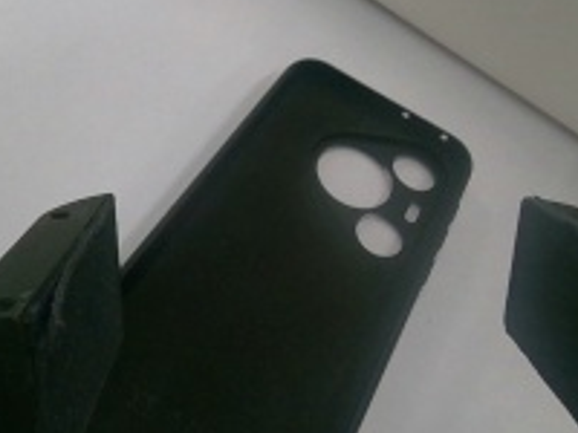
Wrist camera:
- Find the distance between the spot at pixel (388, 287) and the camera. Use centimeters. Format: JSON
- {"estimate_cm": 20.5}
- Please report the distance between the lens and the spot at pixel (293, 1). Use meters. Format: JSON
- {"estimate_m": 0.276}
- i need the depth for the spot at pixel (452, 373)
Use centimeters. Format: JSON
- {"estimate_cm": 19.8}
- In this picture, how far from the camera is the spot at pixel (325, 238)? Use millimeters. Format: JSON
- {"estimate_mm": 208}
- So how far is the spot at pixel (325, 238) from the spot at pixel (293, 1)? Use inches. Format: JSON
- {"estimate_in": 4.8}
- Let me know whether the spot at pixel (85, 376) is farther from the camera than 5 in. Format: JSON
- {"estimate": false}
